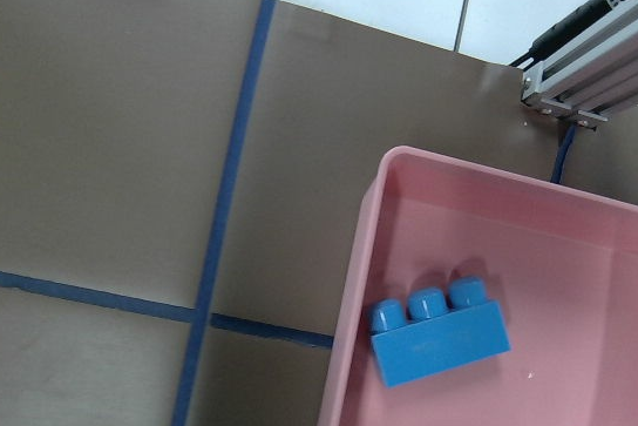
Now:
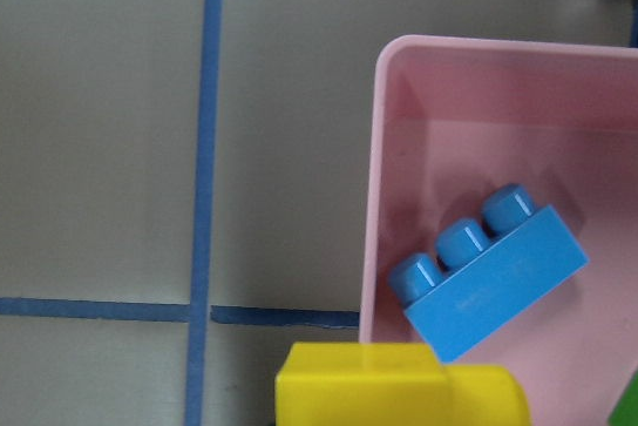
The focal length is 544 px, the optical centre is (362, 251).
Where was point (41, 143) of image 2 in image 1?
[98, 162]
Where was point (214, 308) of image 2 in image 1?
[214, 315]
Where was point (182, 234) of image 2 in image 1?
[199, 252]
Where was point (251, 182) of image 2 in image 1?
[261, 221]
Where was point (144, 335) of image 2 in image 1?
[153, 328]
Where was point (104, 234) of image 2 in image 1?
[136, 242]
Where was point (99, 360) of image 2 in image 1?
[110, 344]
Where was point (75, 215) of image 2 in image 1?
[115, 223]
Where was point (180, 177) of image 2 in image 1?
[205, 208]
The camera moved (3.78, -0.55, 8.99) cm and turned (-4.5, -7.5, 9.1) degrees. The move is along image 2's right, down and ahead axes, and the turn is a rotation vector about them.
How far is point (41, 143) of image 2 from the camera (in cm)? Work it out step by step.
Same point in image 1: (98, 162)
Lens distortion: small
With the camera's turn undone = (98, 162) rotated by (4.5, 7.5, -9.1) degrees = (165, 160)
Disparity in x = 165 - 41 = 124 px
Pixels from centre = 165 - 362 = -197 px
Depth = (focal length × move right - pixels from centre × move ahead) / disparity = (544 × 3.78 - (-197) × 8.99) / 124 = (2056.32 - (-1771.03)) / 124 = 3827.35 / 124 = 30.9 cm
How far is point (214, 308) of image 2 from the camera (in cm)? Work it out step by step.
Same point in image 1: (214, 315)
Lens distortion: small
With the camera's turn undone = (214, 315) rotated by (4.5, 7.5, -9.1) degrees = (297, 287)
Disparity in x = 297 - 214 = 83 px
Pixels from centre = 297 - 362 = -65 px
Depth = (focal length × move right - pixels from centre × move ahead) / disparity = (544 × 3.78 - (-65) × 8.99) / 83 = (2056.32 - (-584.35)) / 83 = 2640.67 / 83 = 31.8 cm
